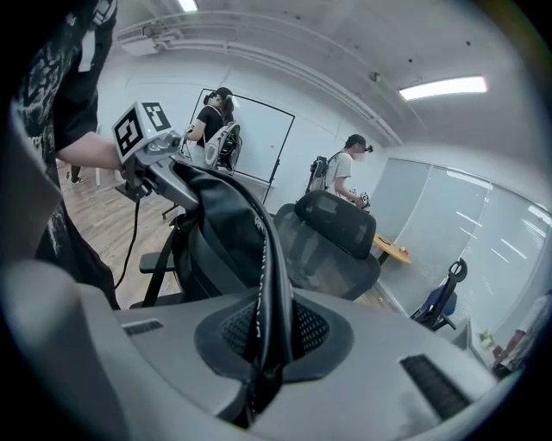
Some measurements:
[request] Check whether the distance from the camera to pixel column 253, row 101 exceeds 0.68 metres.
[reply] yes
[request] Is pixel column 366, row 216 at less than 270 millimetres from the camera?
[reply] no
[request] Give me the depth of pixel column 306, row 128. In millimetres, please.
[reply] 2233
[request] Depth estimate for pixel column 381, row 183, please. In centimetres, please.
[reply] 249.1
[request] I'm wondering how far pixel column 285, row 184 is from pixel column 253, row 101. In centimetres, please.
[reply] 162.0
